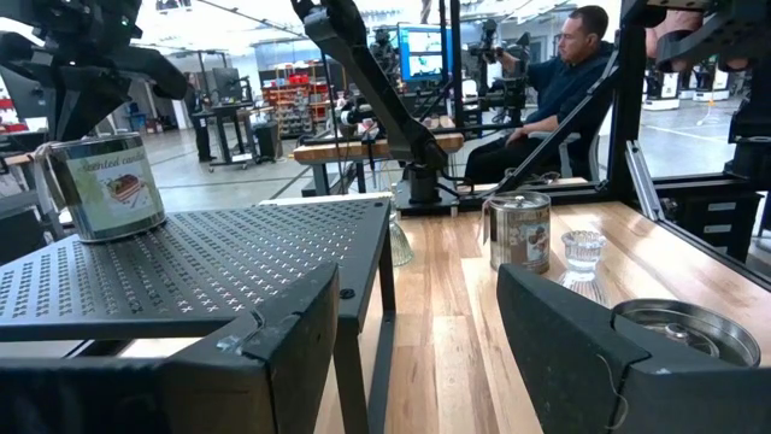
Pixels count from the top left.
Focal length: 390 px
distance from fingertips to the silvery round tin holder located at [92, 170] ... 35.9 cm
